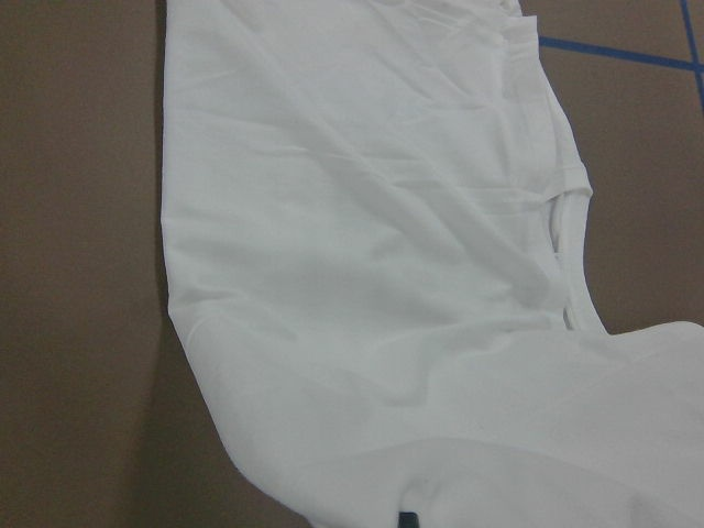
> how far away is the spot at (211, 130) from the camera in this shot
0.338 metres.
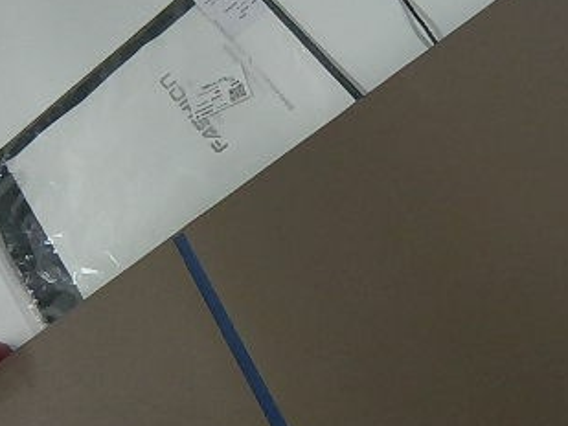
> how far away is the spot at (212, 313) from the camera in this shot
0.624 metres.
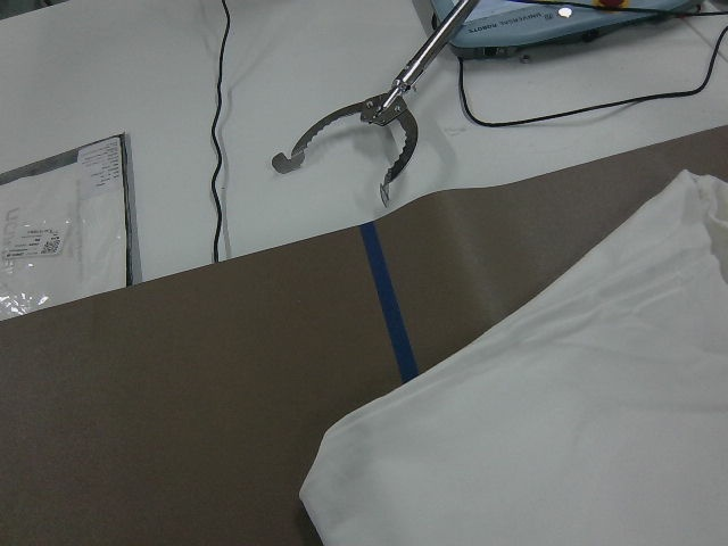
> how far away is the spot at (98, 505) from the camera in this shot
0.287 metres.
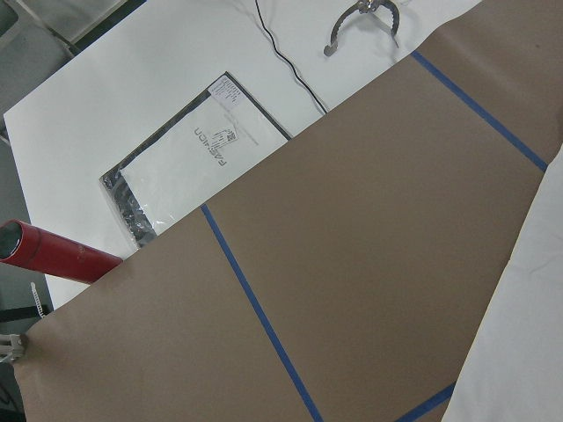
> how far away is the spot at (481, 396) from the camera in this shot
0.445 metres.
